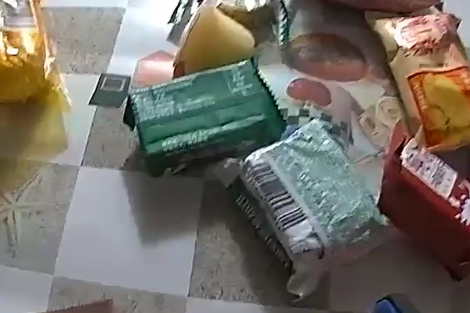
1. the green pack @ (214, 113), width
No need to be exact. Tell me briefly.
Maybe 45mm.
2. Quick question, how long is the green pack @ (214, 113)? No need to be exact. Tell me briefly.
70mm, roughly.
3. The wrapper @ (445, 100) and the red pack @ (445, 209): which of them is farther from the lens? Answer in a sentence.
The wrapper is farther.
